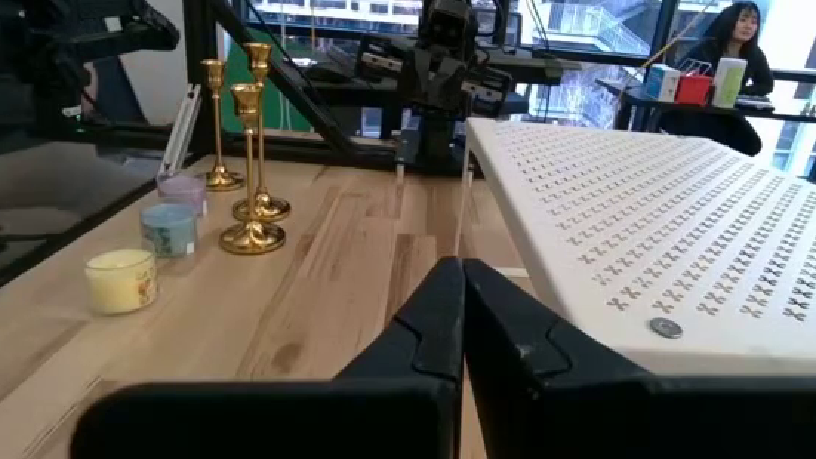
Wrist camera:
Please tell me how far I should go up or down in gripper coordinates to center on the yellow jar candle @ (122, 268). 0.126 meters down.
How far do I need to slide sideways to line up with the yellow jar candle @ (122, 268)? 0.241 meters left.
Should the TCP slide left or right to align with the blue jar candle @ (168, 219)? Left.
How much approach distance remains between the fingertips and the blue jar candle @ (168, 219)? 0.324 meters.
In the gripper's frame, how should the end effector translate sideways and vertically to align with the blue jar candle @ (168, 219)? 0.256 meters left / 0.129 meters down.
